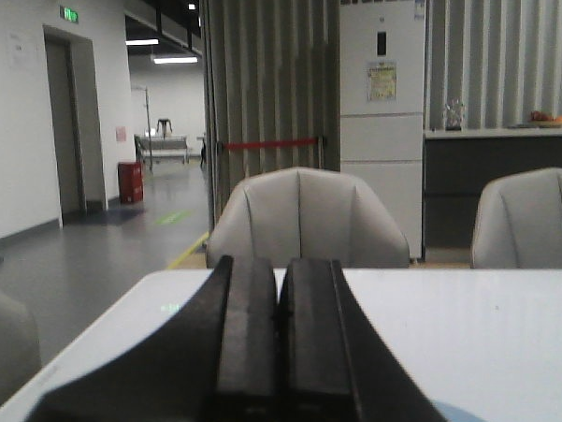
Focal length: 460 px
The point at <554, 360> sits 57.3 cm from the camera.
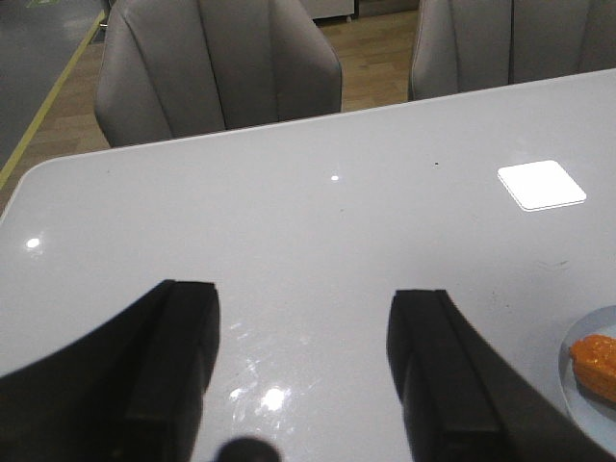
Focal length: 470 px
The point at <62, 401> sits 6.7 cm from the camera.
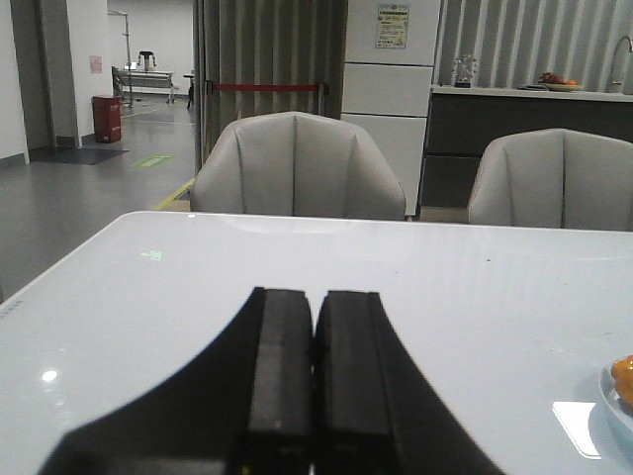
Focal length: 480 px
The point at <481, 263> sits 75.5 cm from the camera.
